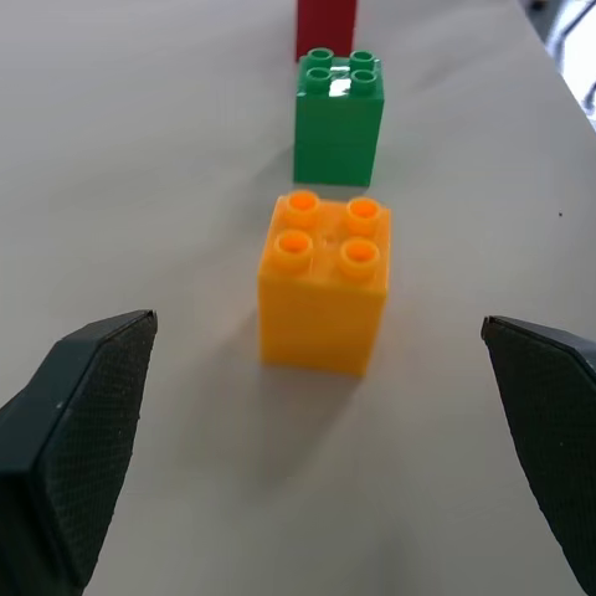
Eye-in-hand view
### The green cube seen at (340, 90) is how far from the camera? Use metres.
0.205 m

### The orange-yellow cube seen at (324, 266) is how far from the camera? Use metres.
0.139 m

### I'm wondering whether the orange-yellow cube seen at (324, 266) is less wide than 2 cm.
no

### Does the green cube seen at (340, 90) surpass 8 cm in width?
no

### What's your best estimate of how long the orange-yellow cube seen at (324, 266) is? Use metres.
0.054 m

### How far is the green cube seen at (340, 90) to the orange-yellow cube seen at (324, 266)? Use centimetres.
10.4 cm

